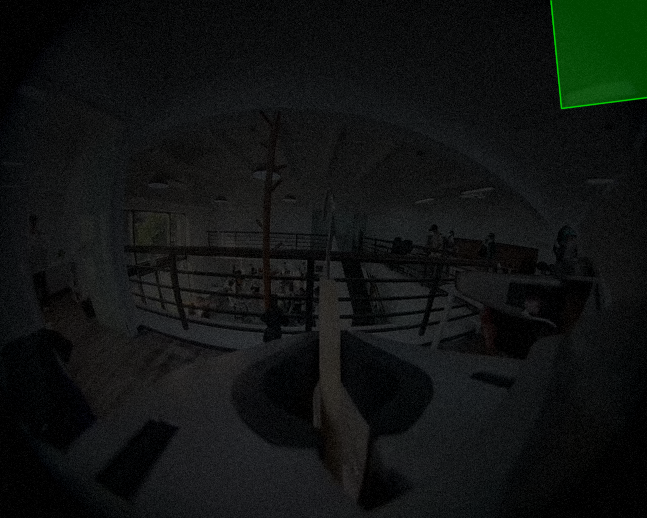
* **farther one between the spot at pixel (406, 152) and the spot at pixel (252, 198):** The spot at pixel (252, 198).
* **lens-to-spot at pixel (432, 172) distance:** 14.0ft.
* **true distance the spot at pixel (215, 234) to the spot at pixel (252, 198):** 8.2ft.
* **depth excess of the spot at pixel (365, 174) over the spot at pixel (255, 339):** 13.2ft.
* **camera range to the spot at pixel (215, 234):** 20.9ft.
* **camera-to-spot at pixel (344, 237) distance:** 24.3ft.
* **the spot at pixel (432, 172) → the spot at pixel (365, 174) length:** 8.0ft.
